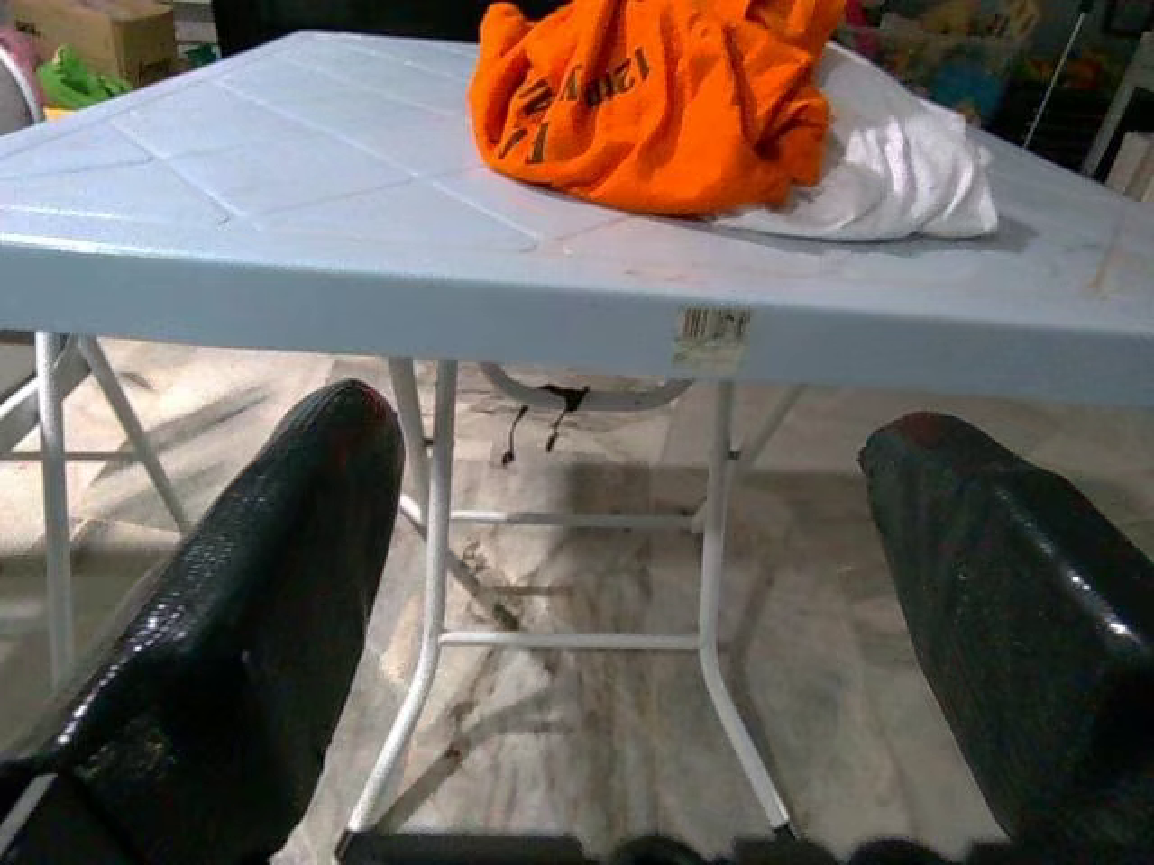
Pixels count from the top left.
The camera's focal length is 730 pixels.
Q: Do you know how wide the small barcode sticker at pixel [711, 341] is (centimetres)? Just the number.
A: 3.1
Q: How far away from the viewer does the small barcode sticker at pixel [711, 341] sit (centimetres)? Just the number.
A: 32.4
